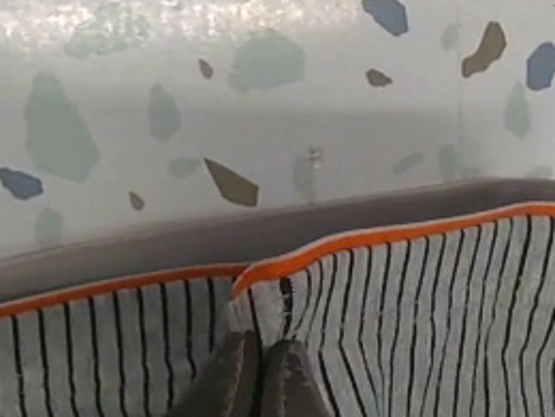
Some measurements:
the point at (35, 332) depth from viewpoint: 20cm.
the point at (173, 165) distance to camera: 22cm.
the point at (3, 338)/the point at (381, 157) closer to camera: The point at (3, 338).
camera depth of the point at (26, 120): 20cm.
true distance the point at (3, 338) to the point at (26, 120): 5cm.
